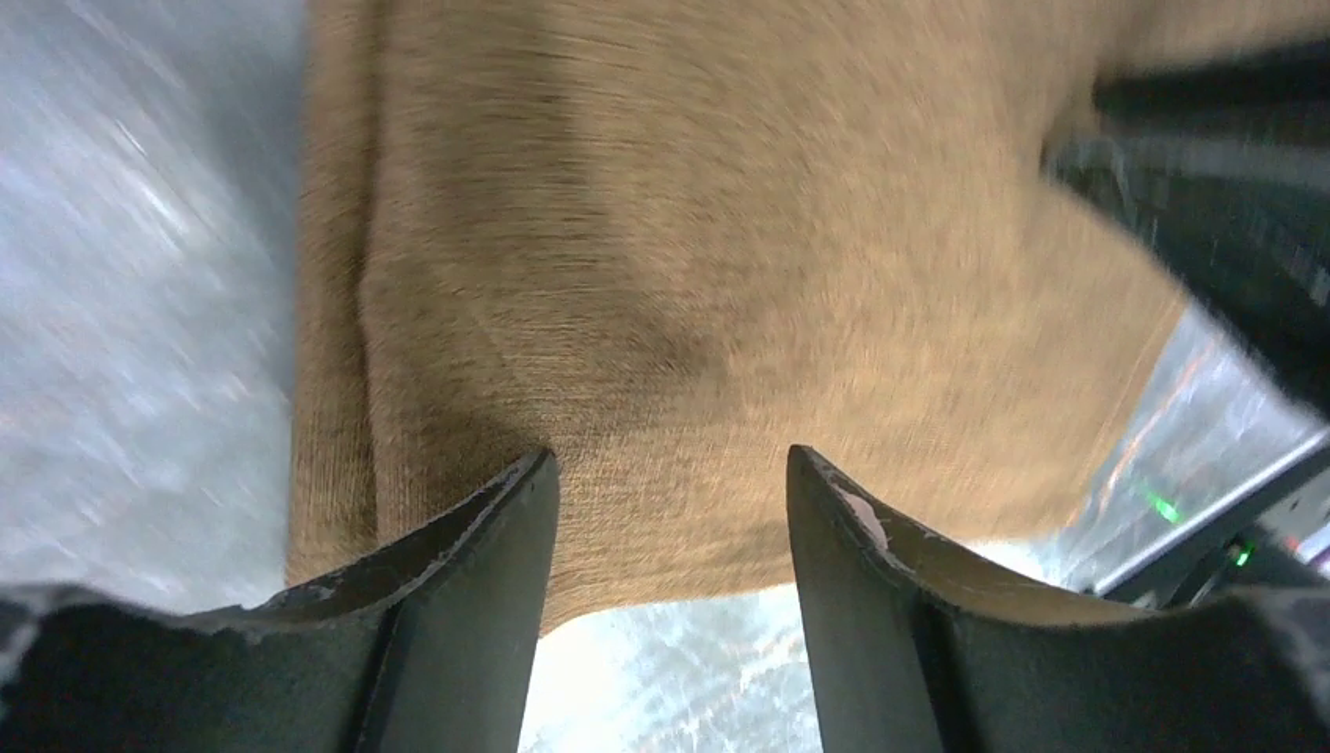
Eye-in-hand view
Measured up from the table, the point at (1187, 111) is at 0.02 meters.
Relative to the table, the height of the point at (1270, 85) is 0.03 meters.
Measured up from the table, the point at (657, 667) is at 0.00 meters.
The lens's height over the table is 0.12 meters.
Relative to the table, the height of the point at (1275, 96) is 0.04 meters.
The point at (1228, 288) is 0.05 meters above the table.
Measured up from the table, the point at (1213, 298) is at 0.04 meters.
